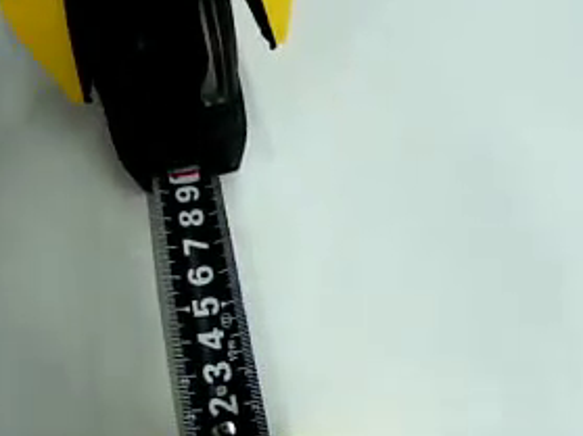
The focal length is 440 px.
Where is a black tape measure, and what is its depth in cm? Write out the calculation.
Pixel: (218, 393)
Opposite edges: (166, 333), (246, 318)
Size in the image = sqrt((246 - 166)^2 + (333 - 318)^2) = 81 px
Physical size: about 2.4 cm
Depth = focal length * physical size / size in the image = 440 * 2.4 / 81 = 13.0 cm
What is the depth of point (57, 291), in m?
0.146
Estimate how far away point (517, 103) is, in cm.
16.6
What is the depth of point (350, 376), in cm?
13.1
